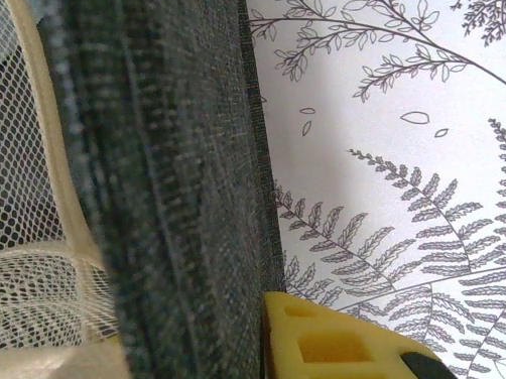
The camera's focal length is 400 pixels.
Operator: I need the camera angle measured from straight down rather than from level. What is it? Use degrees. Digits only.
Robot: 13
